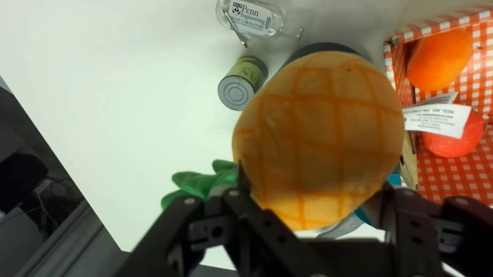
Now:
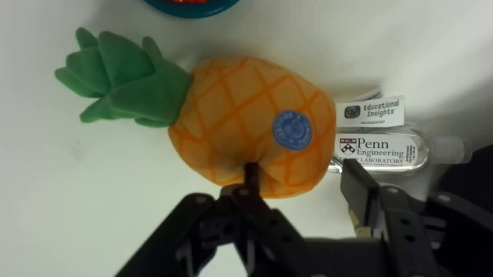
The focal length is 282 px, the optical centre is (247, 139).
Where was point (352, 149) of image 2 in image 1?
[238, 11]
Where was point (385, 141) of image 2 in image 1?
[257, 10]
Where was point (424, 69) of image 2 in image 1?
out of view
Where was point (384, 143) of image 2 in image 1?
[256, 12]
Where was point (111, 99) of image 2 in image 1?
out of view
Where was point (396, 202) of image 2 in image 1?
on the gripper
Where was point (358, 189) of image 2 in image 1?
on the gripper
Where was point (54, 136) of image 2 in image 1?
out of view
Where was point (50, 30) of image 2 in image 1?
out of view
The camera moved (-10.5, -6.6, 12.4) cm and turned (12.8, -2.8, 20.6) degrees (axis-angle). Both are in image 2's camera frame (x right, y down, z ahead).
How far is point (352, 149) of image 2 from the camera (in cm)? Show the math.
Same point in image 1: (238, 11)
Lens distortion: small
Corrected for the turn = (238, 11) rotated by (-12.8, 2.8, -20.6) degrees = (221, 88)
Shift in x = 221 − 352 = -131 px
Pixels from centre = 221 − 247 = -26 px
Depth = (focal length × move right − pixels from centre × move ahead) / shift = (282 × (-10.5) − (-26) × 12.4) / (-131) = (-2961 − (-322.4)) / (-131) = -2638.6 / (-131) = 20.1 cm
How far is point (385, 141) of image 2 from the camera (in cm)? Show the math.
Same point in image 1: (257, 10)
Lens distortion: small
Corrected for the turn = (257, 10) rotated by (-12.8, 2.8, -20.6) degrees = (237, 81)
Shift in x = 237 − 385 = -148 px
Pixels from centre = 237 − 247 = -10 px
Depth = (focal length × move right − pixels from centre × move ahead) / shift = (282 × (-10.5) − (-10) × 12.4) / (-148) = (-2961 − (-124)) / (-148) = -2837 / (-148) = 19.2 cm
